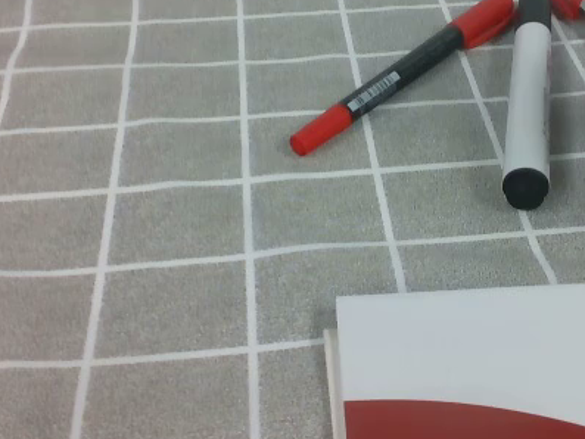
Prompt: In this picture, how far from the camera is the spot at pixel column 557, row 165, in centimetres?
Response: 32.9 centimetres.

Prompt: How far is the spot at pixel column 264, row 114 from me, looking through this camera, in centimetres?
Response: 36.1 centimetres.

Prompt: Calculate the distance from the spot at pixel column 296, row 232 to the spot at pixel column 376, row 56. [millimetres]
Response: 114 millimetres.

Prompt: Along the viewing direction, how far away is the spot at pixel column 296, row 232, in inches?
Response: 12.2 inches.

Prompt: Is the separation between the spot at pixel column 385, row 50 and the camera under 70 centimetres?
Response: Yes.

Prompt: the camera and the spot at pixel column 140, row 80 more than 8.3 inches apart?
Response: Yes.

